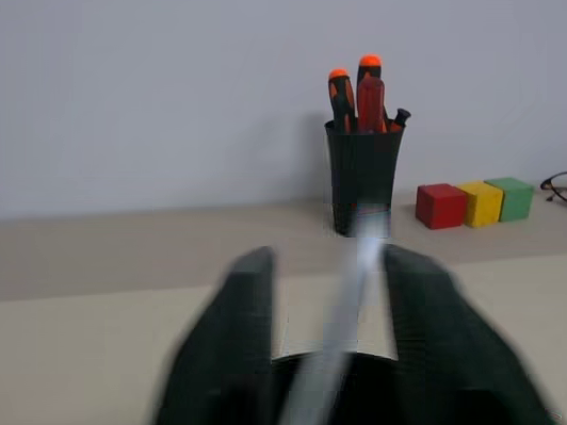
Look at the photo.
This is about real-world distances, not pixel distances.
As the crow flies, the spot at pixel [505, 200] to the spot at pixel [464, 331] is 486 millimeters.
As the crow flies, the spot at pixel [417, 218] to the spot at pixel [373, 90] is 185 millimeters.
As the crow flies, the spot at pixel [370, 125] to the spot at pixel [169, 372] is 387 millimeters.
